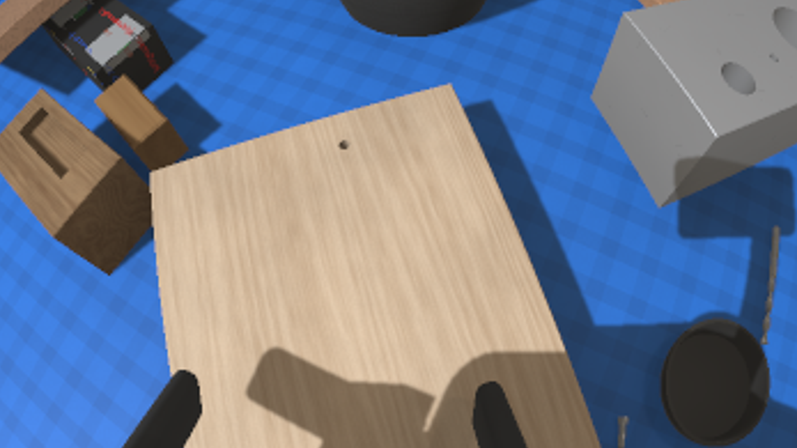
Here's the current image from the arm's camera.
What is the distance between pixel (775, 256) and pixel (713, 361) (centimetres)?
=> Roughly 6.7cm.
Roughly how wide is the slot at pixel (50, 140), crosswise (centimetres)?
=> Roughly 1.8cm.
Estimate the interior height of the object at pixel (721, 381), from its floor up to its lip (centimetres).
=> Roughly 1.1cm.
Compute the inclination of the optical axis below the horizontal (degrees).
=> Roughly 66 deg.
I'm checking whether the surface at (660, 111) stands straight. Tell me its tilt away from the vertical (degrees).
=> Roughly 0 deg.
